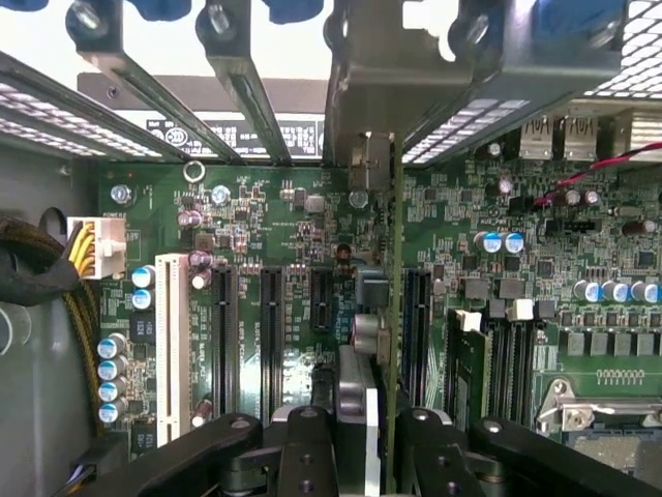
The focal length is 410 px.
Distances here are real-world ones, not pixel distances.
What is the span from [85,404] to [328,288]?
0.380 feet

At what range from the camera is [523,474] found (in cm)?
8.7

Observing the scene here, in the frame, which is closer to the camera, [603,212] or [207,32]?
[207,32]

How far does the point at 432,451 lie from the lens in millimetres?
87

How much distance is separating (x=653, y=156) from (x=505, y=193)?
0.052 m

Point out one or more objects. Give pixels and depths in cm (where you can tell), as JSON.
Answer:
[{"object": "gpu", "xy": [394, 310]}, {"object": "green motherboard", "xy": [280, 208], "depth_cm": 17.3}]

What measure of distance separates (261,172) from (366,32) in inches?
4.38

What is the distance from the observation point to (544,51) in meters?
0.065

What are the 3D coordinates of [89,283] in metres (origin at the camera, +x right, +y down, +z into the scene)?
(-0.098, 0.012, 0.164)

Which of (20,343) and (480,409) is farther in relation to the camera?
(480,409)

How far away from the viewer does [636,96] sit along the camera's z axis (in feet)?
0.450

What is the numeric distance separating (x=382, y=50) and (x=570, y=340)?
160 mm

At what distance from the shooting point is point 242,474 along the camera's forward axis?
9.1 centimetres

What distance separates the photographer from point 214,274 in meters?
0.167

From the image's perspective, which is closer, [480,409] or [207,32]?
[207,32]

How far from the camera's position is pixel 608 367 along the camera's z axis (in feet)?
0.595

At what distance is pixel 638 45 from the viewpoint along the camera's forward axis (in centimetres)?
9.9

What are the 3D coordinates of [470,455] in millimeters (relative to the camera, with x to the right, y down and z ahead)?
(32, 47, 94)
